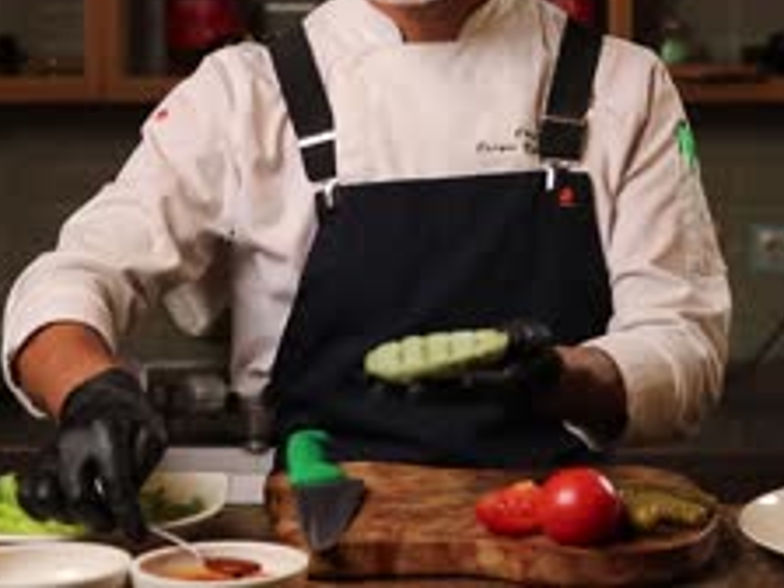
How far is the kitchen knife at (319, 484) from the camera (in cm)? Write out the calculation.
Opposite edges: (297, 430), (332, 549)
Physical size parallel to the image plane ≈ 10.8 cm
Size in the image = √((332 - 297)² + (549 - 430)²) = 124 px
Focal length ≈ 2090 px
Distance = focal length × physical size / size in the image = 2090 × 10.8 / 124 = 182.0 cm
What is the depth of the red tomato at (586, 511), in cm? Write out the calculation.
Opposite edges: (537, 510), (625, 510)
Physical size parallel to the image plane ≈ 7.3 cm
Size in the image = 625 - 537 = 88 px
Distance = focal length × physical size / size in the image = 2090 × 7.3 / 88 = 173.4 cm
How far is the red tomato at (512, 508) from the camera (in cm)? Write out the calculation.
Opposite edges: (475, 507), (540, 507)
Physical size parallel to the image plane ≈ 5.5 cm
Size in the image = 540 - 475 = 65 px
Distance = focal length × physical size / size in the image = 2090 × 5.5 / 65 = 176.8 cm
